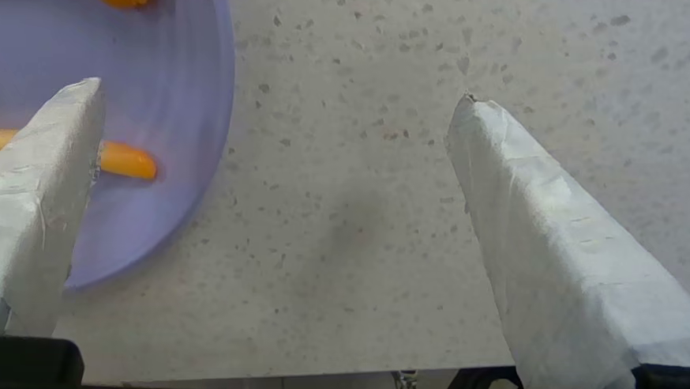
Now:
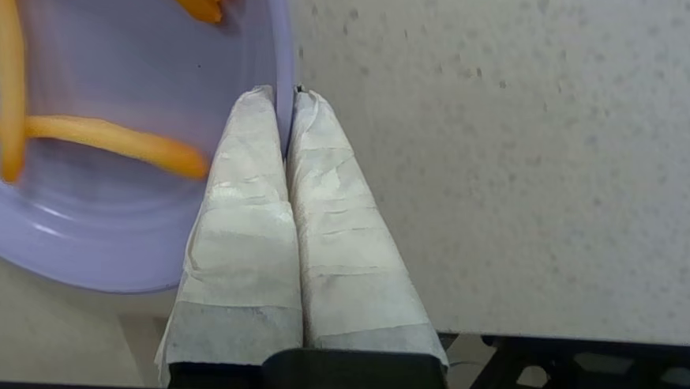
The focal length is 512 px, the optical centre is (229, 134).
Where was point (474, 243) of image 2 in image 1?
[421, 291]
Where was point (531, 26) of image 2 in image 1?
[453, 86]
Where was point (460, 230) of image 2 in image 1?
[406, 281]
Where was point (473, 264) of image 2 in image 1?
[423, 310]
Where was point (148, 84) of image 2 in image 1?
hidden
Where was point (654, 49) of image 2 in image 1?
[580, 99]
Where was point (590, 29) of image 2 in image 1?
[514, 85]
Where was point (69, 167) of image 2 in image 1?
out of view
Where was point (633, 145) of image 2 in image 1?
hidden
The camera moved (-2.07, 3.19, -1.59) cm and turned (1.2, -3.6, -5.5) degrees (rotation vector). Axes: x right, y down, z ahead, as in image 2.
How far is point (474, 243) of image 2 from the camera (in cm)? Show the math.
Match in image 1: (421, 291)
Lens distortion: small
Corrected for the turn = (421, 291) rotated by (-1.2, 3.6, 5.5) degrees = (443, 327)
Shift in y = 327 − 243 = 84 px
Pixels from centre = 327 − 134 = 193 px
Depth = (focal length × move down − pixels from centre × move ahead) ÷ shift = (512 × 3.19 − 193 × (-1.59)) ÷ 84 = (1633.28 − (-306.87)) ÷ 84 = 1940.15 ÷ 84 = 23.1 cm
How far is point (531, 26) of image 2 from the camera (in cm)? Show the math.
Match in image 1: (453, 86)
Lens distortion: small
Corrected for the turn = (453, 86) rotated by (-1.2, 3.6, 5.5) degrees = (495, 119)
Shift in y = 119 − 26 = 93 px
Pixels from centre = 119 − 134 = -15 px
Depth = (focal length × move down − pixels from centre × move ahead) ÷ shift = (512 × 3.19 − (-15) × (-1.59)) ÷ 93 = (1633.28 − 23.85) ÷ 93 = 1609.43 ÷ 93 = 17.3 cm
